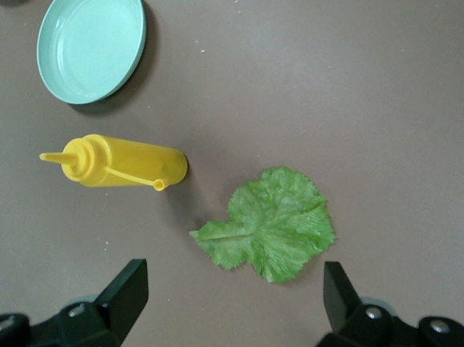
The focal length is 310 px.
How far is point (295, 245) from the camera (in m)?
0.335
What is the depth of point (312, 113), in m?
0.358
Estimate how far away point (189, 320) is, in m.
0.383
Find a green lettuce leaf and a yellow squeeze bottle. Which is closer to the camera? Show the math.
Green lettuce leaf: at (278, 226), depth ≈ 34.4 cm
Yellow squeeze bottle: at (95, 160), depth ≈ 26.4 cm
Compare the depths: 26.4 < 34.4
Closer to the camera: yellow squeeze bottle
